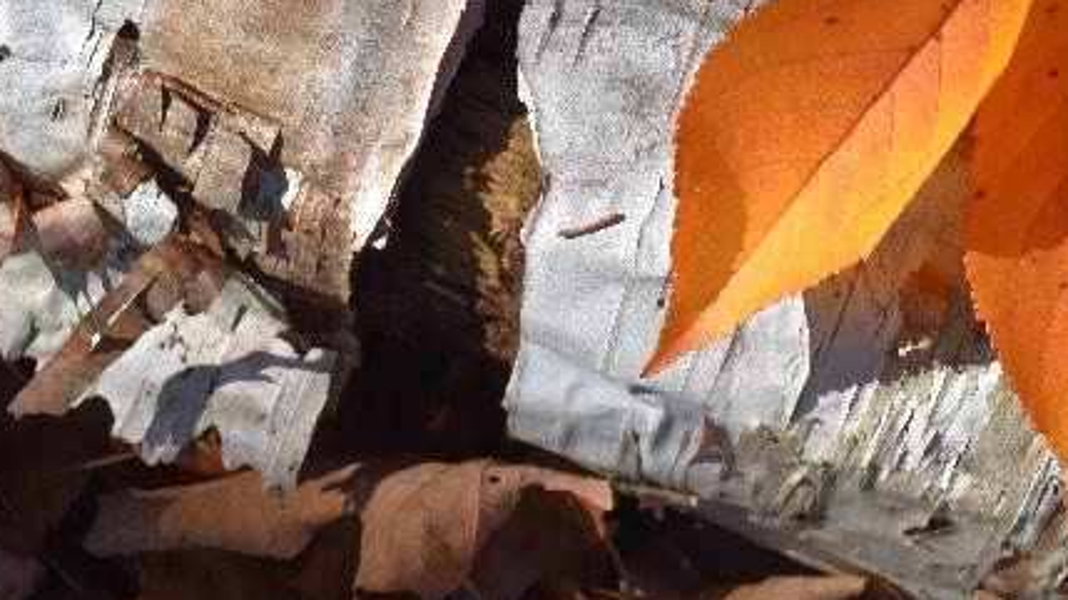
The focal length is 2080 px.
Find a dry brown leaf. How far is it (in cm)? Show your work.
Position in the image: (397, 529)
Opposite edges: (98, 524), (601, 539)
Apparent size = √((601 - 98)² + (539 - 524)²) = 503 px
Actual size ≈ 8.0 cm
Depth = focal length · actual size / apparent size = 2080 · 8.0 / 503 = 33.1 cm
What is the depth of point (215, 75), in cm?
28.0
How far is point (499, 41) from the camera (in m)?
0.280
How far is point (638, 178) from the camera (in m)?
0.275
